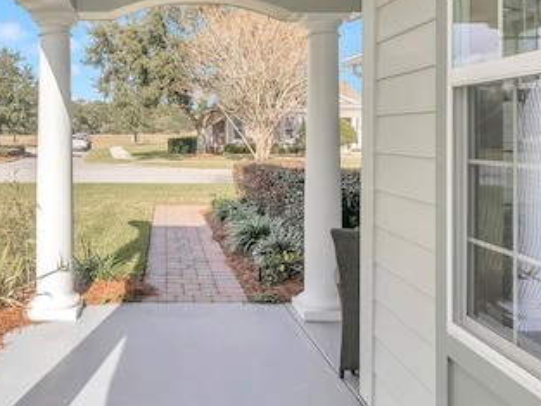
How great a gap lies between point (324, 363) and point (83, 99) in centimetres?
2570

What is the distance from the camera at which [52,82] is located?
407cm

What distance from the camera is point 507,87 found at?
2.00 m

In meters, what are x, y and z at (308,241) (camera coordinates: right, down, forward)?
(0.30, 0.32, 4.85)

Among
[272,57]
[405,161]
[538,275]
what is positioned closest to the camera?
[538,275]

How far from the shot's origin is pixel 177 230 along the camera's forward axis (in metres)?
8.98

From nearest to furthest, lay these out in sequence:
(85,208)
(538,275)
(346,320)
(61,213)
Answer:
(538,275) → (346,320) → (61,213) → (85,208)

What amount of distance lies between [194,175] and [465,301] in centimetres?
1655

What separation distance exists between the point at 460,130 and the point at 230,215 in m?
6.84

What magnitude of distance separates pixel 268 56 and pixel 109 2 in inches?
487

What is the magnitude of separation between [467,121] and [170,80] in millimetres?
21474

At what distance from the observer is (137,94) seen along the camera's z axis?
23.1 metres

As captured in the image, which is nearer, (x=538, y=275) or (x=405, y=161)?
(x=538, y=275)

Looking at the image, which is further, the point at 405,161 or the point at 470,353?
the point at 405,161

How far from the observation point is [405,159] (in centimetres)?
269

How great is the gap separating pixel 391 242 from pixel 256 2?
2.51 meters

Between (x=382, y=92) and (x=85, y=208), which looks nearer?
(x=382, y=92)

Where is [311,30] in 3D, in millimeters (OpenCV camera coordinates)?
(357, -1561, 4643)

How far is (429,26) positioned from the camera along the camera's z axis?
2.38m

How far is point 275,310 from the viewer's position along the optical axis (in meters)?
5.03

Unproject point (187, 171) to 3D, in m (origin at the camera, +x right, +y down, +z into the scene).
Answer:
(-3.24, -1.21, 19.61)

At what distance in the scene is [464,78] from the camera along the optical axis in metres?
2.17

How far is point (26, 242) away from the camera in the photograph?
16.4 ft
